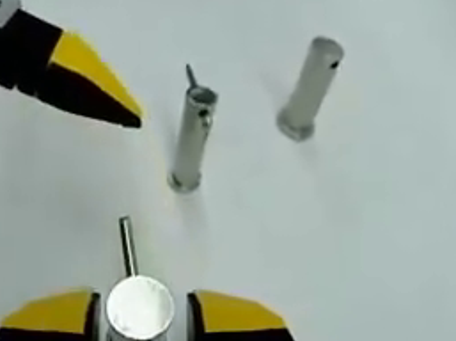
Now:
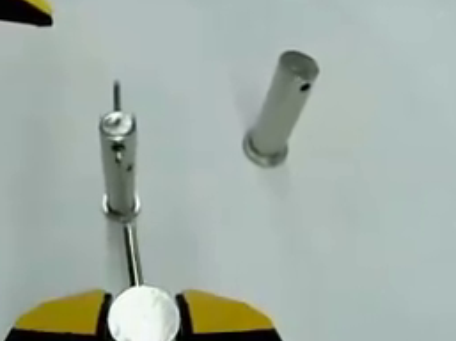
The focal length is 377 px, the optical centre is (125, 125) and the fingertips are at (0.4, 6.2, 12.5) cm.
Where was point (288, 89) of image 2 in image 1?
[319, 67]
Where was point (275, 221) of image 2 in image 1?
[313, 185]
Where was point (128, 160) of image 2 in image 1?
[209, 127]
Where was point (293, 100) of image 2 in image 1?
[323, 77]
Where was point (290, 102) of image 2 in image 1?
[320, 79]
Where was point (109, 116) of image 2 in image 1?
[193, 90]
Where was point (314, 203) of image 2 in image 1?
[342, 169]
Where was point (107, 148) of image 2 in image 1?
[191, 116]
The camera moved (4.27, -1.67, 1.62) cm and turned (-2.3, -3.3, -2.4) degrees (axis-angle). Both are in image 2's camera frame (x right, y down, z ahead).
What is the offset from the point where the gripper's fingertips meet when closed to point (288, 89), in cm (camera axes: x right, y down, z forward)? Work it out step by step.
Match in image 1: (319, 67)
Lens distortion: too large to triangulate
Estimated depth ≈ 15.8 cm
Right of the camera ≈ 7.4 cm
Down from the camera ≈ -1.6 cm
From the fingertips = (right, down, depth) - fingertips = (7.4, -1.6, 15.8) - (0.4, 6.2, 12.5) = (7.0, -7.8, 3.3) cm
Is that point where the fingertips would close? no
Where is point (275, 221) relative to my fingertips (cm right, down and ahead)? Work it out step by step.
Match in image 1: (313, 185)
Lens distortion: too large to triangulate
Estimated depth ≈ 17.5 cm
Right of the camera ≈ 7.6 cm
Down from the camera ≈ 4.8 cm
From the fingertips = (right, down, depth) - fingertips = (7.6, 4.8, 17.5) - (0.4, 6.2, 12.5) = (7.2, -1.4, 5.0) cm
Is that point where the fingertips would close? no
